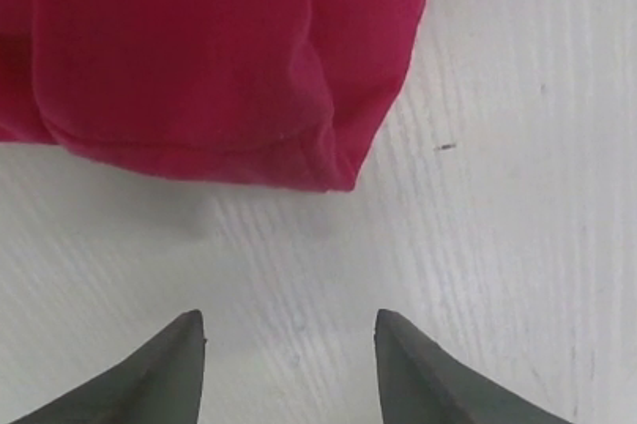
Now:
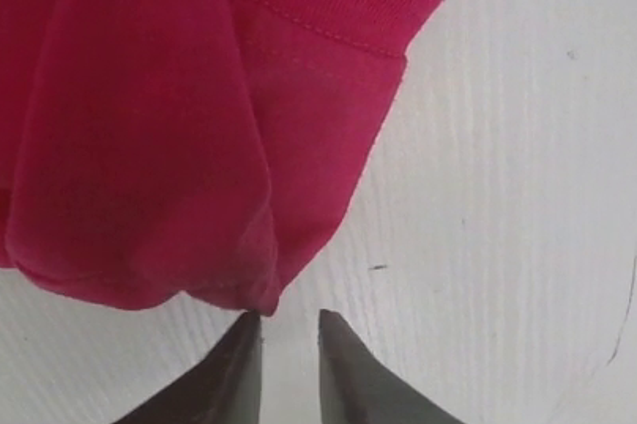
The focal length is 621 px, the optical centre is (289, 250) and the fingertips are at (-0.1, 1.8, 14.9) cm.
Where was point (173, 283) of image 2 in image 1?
[214, 150]
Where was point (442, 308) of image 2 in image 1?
[522, 195]
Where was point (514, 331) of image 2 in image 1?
[609, 225]
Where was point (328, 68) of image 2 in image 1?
out of view
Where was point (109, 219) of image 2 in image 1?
[138, 73]
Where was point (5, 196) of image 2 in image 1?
[27, 45]
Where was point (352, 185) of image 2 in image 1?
[411, 30]
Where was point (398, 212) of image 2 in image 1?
[465, 78]
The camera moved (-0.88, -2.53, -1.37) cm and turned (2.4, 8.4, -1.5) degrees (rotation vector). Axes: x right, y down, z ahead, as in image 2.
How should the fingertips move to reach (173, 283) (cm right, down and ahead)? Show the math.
Same point in image 1: (214, 150)
Lens distortion: small
With the camera's turn undone = (214, 150) rotated by (-2.4, -8.4, 1.5) degrees = (122, 171)
Disparity in y = 171 - 283 = -112 px
Pixels from centre = 171 - 250 = -79 px
Depth = (focal length * move down - pixels from centre * move ahead) / disparity = (621 * (-2.53) - (-79) * (-1.37)) / (-112) = (-1571.13 - 108.23) / (-112) = -1679.36 / (-112) = 15.0 cm
Right of the camera = (x - centre x) * depth / focal length = (173 - 289) * 15.0 / 621 = -2.8 cm
Down from the camera = (y - centre y) * depth / focal length = (283 - 250) * 15.0 / 621 = 0.8 cm
Offset = (right, down, depth) - fingertips = (-2.8, 0.8, 15.0) - (-0.1, 1.8, 14.9) = (-2.7, -1.0, 0.1) cm
Between the fingers? maybe
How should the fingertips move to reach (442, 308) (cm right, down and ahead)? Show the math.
Same point in image 1: (522, 195)
Lens distortion: small
With the camera's turn undone = (522, 195) rotated by (-2.4, -8.4, 1.5) degrees = (423, 228)
Disparity in y = 228 - 308 = -80 px
Pixels from centre = 228 - 250 = -22 px
Depth = (focal length * move down - pixels from centre * move ahead) / disparity = (621 * (-2.53) - (-22) * (-1.37)) / (-80) = (-1571.13 - 30.14) / (-80) = -1601.27 / (-80) = 20.0 cm
Right of the camera = (x - centre x) * depth / focal length = (442 - 289) * 20.0 / 621 = 4.9 cm
Down from the camera = (y - centre y) * depth / focal length = (308 - 250) * 20.0 / 621 = 1.9 cm
Offset = (right, down, depth) - fingertips = (4.9, 1.9, 20.0) - (-0.1, 1.8, 14.9) = (5.0, 0.1, 5.1) cm
Between the fingers? no
